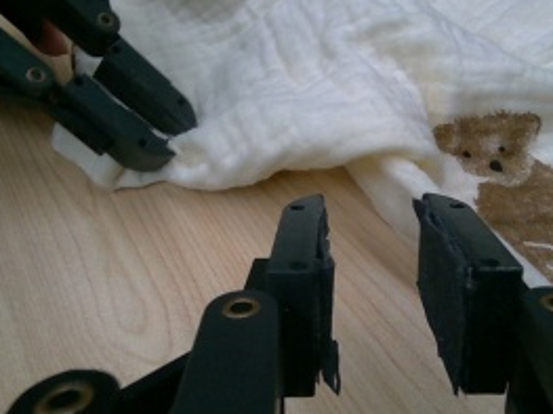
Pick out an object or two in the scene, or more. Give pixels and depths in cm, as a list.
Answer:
- bear (547, 194): 14.8 cm

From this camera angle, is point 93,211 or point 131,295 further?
point 93,211

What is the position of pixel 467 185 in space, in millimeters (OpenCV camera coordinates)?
(68, -7, 155)

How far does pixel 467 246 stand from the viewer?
0.244 feet

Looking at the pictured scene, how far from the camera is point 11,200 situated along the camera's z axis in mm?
191

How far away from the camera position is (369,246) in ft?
0.49

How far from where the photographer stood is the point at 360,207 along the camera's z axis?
0.16m

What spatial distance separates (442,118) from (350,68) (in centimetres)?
3.8

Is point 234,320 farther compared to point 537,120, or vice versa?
point 537,120

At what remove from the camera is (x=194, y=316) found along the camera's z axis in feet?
0.49

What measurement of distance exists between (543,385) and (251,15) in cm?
18.4

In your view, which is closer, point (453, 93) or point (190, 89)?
point (453, 93)

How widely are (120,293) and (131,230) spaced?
2.4cm

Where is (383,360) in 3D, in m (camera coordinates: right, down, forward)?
(0.032, 0.045, 0.132)

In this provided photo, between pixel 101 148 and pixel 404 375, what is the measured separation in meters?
0.13

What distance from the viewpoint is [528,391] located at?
0.218 feet

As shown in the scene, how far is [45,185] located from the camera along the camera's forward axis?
0.629ft

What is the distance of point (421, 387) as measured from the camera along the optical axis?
126 mm
